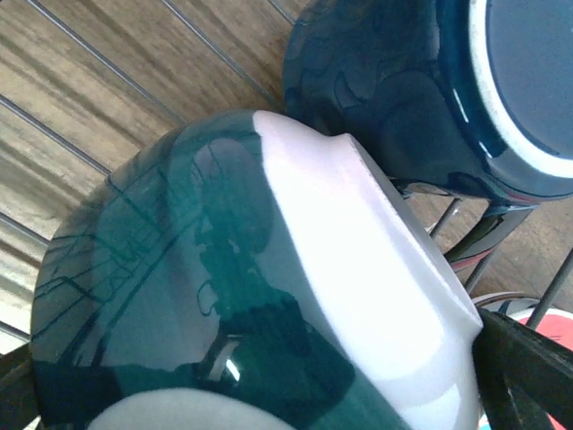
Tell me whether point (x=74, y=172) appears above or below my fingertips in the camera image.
above
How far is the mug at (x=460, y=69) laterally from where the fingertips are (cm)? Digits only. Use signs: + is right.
3.4
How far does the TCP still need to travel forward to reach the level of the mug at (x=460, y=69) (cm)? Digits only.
1.1
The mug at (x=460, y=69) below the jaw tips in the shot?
no
